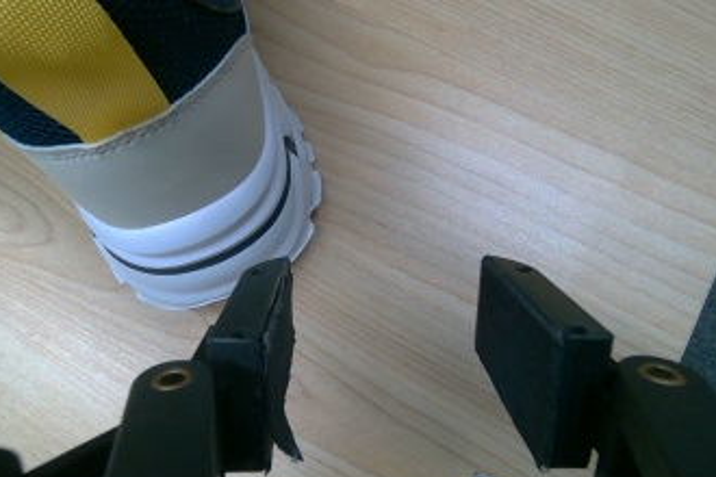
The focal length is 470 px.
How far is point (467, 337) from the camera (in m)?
0.164
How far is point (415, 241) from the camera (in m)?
0.173
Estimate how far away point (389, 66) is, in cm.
19.1
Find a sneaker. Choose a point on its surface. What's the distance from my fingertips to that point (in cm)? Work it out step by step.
Where the fingertips would meet: pixel (383, 287), depth: about 11.2 cm
Sneaker: pixel (122, 85), depth: about 8.9 cm
Forward = object depth - fingertip depth = 8.9 - 11.2 = -2.3 cm
Right of the fingertips: about -5.1 cm
Down from the fingertips: about -4.0 cm
Total distance = sqrt(forward^2 + right^2 + down^2) = sqrt((-2.3)^2 + (-5.1)^2 + (-4.0)^2) = 6.9 cm
